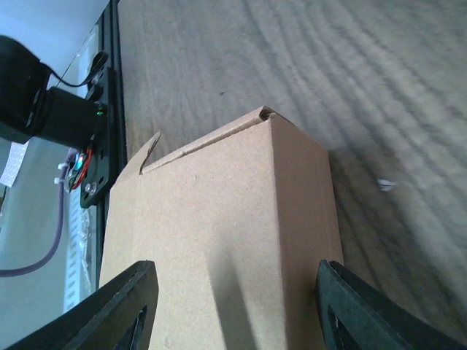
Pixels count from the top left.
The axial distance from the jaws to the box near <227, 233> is 1.5 centimeters.
